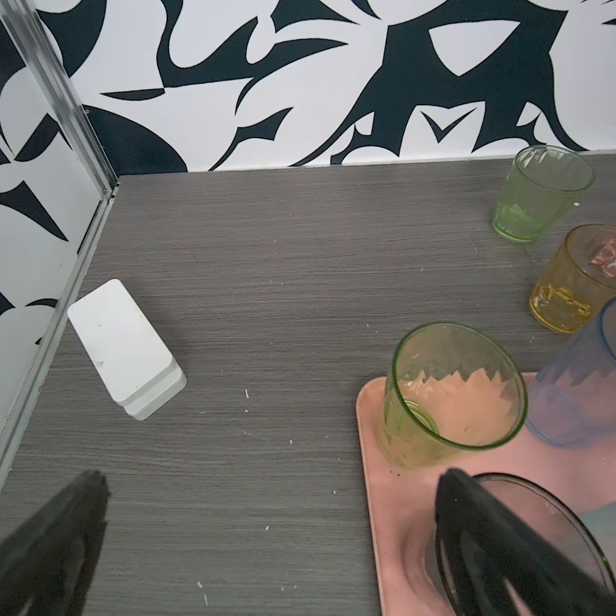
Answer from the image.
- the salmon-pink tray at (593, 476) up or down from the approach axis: down
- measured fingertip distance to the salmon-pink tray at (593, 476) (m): 0.386
